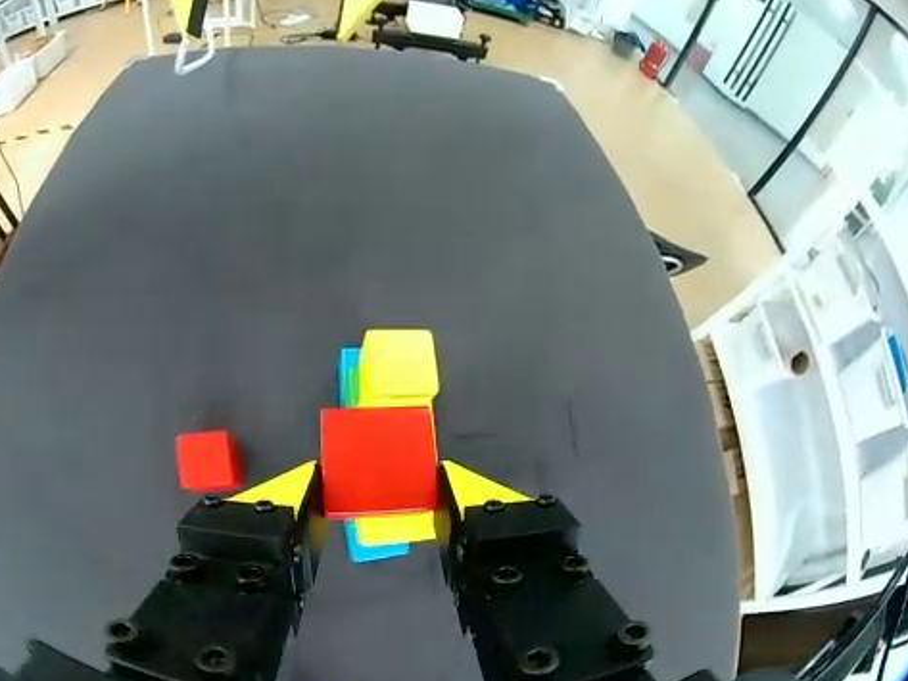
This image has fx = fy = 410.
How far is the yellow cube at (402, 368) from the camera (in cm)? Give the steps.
Physical size ≈ 3.3 cm
Edge pixels: (359, 368), (436, 368)
Size in pixels = 436 - 359 = 77 px
Depth = focal length · physical size / size in pixels = 410 · 3.3 / 77 = 17.6 cm
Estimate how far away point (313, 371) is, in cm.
25.8
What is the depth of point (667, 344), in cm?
32.1
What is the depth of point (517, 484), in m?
0.240
